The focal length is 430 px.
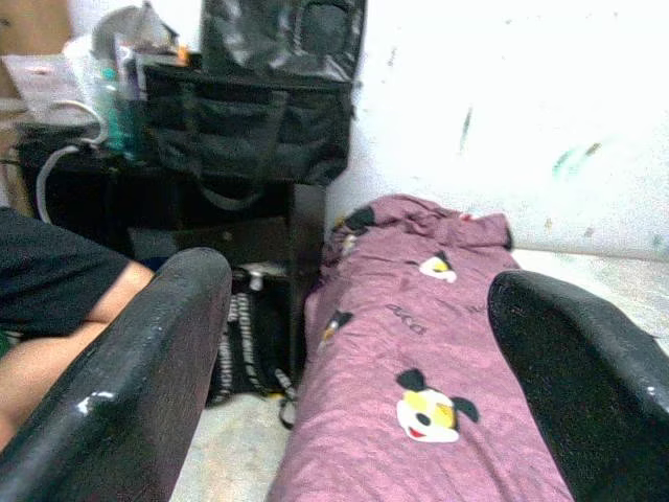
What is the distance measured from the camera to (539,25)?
41.98 inches

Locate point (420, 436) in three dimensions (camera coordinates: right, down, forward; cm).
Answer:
(11.0, 25.2, 57.1)

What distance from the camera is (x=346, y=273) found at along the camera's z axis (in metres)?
1.029

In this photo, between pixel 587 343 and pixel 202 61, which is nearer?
pixel 587 343

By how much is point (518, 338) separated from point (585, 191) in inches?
50.93

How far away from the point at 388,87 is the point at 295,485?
100.4 cm

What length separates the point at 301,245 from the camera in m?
1.064

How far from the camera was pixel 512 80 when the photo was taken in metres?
1.118

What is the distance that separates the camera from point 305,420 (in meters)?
0.623

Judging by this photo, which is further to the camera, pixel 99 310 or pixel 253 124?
pixel 253 124

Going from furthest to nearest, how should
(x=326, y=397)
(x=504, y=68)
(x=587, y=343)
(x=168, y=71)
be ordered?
(x=504, y=68) → (x=168, y=71) → (x=326, y=397) → (x=587, y=343)

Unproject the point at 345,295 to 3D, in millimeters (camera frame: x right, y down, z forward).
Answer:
(14, 99, 931)

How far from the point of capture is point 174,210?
1.009 meters

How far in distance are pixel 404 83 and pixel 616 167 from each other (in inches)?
24.73

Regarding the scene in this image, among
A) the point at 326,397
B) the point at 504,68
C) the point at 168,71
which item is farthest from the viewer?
the point at 504,68

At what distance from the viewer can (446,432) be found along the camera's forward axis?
57.8 cm

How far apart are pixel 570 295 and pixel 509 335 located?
0.021 metres

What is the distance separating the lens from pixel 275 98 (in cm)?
84.4

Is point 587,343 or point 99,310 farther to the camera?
point 99,310

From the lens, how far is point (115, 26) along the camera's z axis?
1026mm

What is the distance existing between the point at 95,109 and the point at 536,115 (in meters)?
1.151

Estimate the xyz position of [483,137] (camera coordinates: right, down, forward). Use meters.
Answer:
(0.402, -0.315, 1.179)

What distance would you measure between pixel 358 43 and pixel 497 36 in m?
0.359
